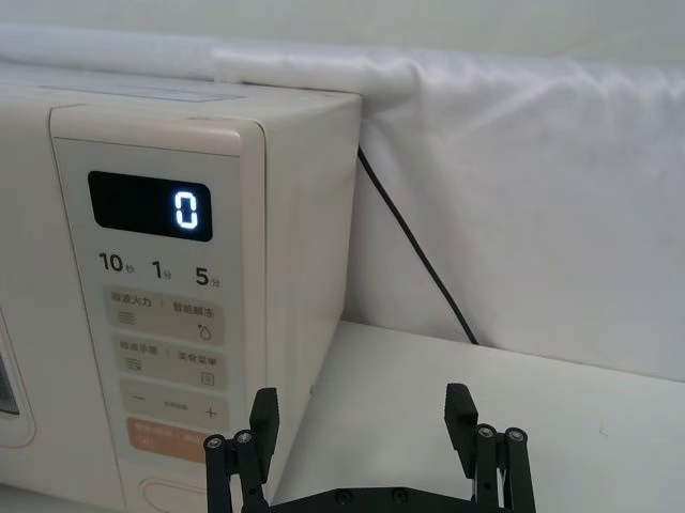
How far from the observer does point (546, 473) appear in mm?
325

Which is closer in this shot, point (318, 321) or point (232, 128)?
point (232, 128)

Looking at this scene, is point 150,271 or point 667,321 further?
point 667,321

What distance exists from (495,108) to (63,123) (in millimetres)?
334

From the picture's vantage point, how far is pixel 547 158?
381mm

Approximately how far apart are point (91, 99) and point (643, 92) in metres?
0.395

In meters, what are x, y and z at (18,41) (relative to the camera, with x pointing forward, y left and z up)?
(0.446, 0.349, 0.237)

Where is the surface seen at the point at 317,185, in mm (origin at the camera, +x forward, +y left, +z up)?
(269, 18, 50)

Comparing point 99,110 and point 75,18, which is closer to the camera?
point 99,110

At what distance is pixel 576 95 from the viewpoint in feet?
1.166

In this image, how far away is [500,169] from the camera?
396mm

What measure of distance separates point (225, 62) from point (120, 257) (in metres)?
0.300

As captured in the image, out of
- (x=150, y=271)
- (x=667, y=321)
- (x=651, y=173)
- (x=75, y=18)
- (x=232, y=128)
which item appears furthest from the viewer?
(x=75, y=18)

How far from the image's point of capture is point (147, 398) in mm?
211

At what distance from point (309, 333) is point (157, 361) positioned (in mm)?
128

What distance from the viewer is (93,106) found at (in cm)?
16.5

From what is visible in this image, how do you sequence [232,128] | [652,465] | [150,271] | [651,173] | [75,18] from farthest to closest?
[75,18], [651,173], [652,465], [150,271], [232,128]

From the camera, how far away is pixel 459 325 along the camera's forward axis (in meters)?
0.485

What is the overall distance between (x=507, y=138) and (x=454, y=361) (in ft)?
0.761

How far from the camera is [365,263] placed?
19.06 inches

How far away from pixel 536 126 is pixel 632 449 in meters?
0.289

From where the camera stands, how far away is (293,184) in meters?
0.213

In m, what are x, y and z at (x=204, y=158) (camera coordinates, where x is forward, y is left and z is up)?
(0.155, 0.052, 0.039)
